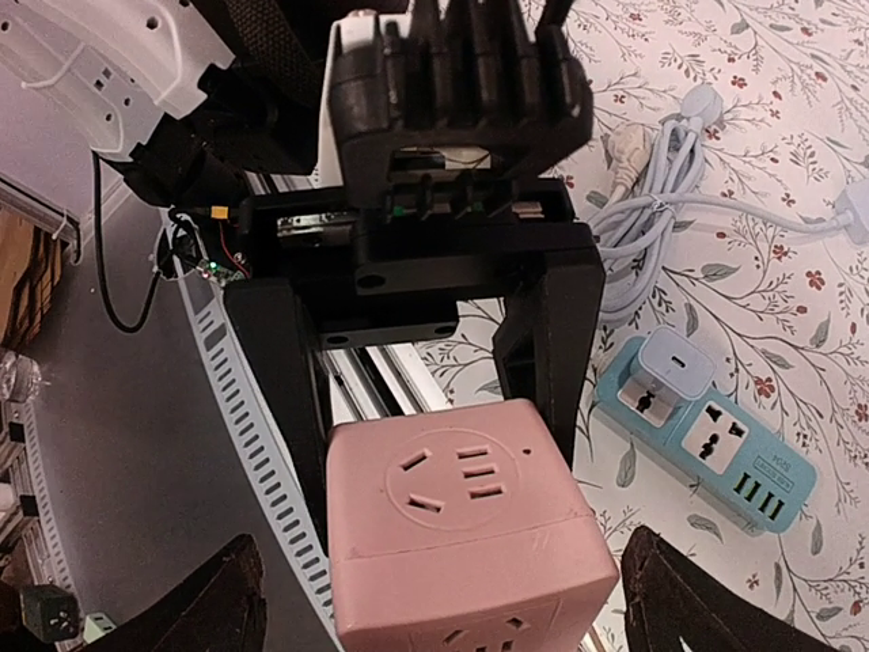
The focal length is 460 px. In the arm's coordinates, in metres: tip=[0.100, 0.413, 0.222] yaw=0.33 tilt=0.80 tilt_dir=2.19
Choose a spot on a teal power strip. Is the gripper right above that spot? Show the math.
Teal power strip: at (708, 438)
Where the gripper would land: (441, 561)
Gap right in the image ≈ 0.113 m
Gap up in the image ≈ 0.028 m
Image right, in the arm's axes = (cos(yaw), sin(yaw)) = (cos(0.33), sin(0.33)) = (0.946, 0.324)
Image up, in the arm's axes = (-sin(yaw), cos(yaw)) = (-0.324, 0.946)
Move = gap right × image right + gap up × image up = 0.113 × (0.946, 0.324) + 0.028 × (-0.324, 0.946) = (0.098, 0.063) m
Goal = tip + move = (0.100, 0.413) + (0.098, 0.063) = (0.198, 0.476) m
Distance to move = √(0.098² + 0.063²) = 0.117 m
Lined up (within 0.02 m)? 0.117 ≥ 0.02, so no
